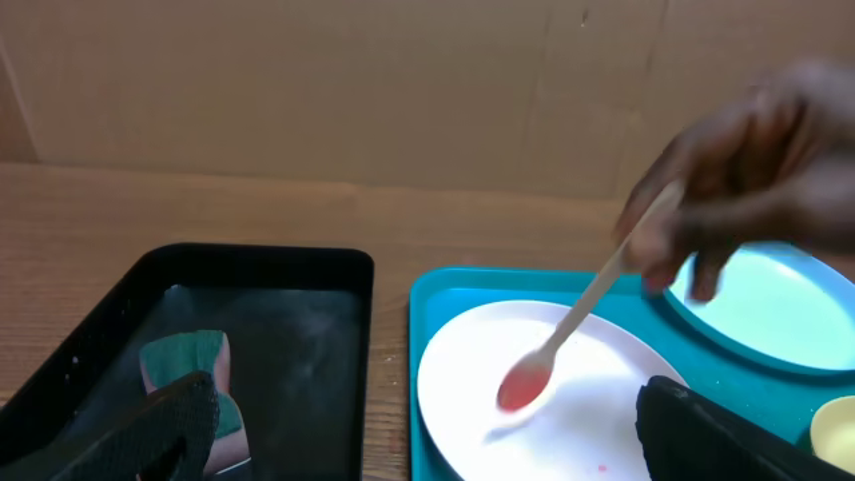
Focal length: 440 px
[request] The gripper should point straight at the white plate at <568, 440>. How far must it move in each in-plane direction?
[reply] Right 3.5 inches, down 6.4 inches.
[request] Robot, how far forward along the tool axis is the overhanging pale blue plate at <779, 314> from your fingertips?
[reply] Roughly 10.2 inches.
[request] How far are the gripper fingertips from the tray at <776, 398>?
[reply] Roughly 13.9 inches.
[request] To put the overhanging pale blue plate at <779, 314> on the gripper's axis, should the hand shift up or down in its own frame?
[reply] Down.
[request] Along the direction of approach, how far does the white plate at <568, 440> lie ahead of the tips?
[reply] Roughly 4.7 inches.
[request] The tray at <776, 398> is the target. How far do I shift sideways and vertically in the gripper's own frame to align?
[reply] Right 10.2 inches, down 6.8 inches.
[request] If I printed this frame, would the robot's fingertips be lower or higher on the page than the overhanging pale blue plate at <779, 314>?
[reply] Lower.
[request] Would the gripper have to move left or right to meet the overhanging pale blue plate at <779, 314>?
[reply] Right.
